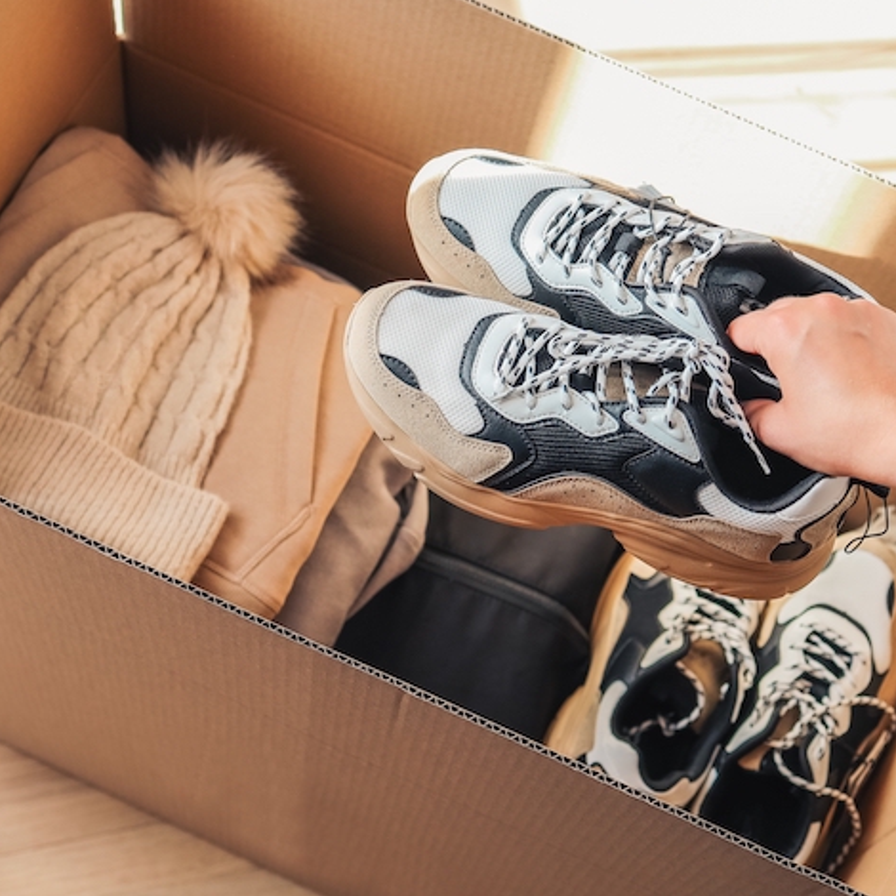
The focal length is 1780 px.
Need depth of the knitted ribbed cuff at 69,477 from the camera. 103.9cm
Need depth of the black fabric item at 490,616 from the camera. 113.8cm
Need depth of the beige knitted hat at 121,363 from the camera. 108.7cm
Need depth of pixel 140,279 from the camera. 112.2cm
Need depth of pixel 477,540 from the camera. 116.2cm
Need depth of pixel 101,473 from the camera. 104.2cm
